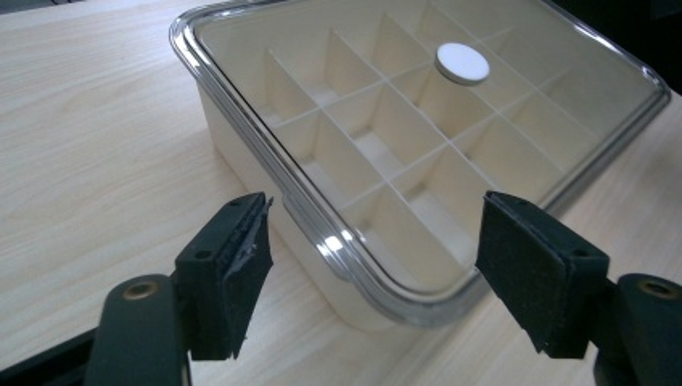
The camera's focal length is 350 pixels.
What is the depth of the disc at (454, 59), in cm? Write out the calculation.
Real size ≈ 3.4 cm
Opposite edges: (438, 50), (485, 78)
Size in pixels = √((485 - 438)² + (78 - 50)²) = 55 px
Distance = focal length × real size / size in pixels = 350 × 3.4 / 55 = 21.6 cm
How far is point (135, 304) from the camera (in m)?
0.06
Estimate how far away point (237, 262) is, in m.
0.08
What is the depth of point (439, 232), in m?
0.24
